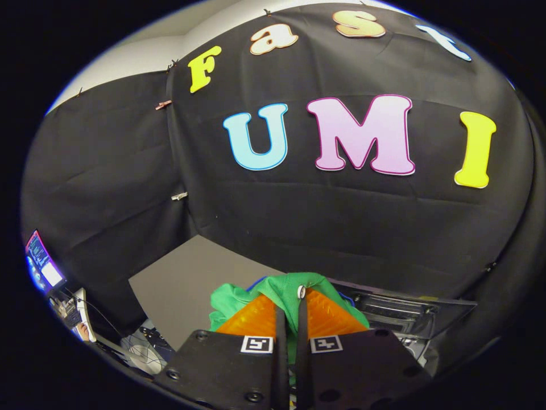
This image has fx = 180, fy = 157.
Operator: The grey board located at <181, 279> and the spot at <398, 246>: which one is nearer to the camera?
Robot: The grey board located at <181, 279> sits closer.
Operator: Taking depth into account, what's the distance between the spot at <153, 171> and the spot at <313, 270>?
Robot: The distance is about 123.4 cm.
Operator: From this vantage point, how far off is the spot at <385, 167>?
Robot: Maybe 54.9 cm.
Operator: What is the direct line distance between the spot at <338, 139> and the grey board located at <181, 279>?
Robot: About 74.2 cm.
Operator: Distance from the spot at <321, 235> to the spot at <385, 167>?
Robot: 46.7 cm or so.
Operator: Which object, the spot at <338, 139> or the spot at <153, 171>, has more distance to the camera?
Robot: Farther: the spot at <153, 171>
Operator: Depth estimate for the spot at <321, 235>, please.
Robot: Looks like 84.2 cm.
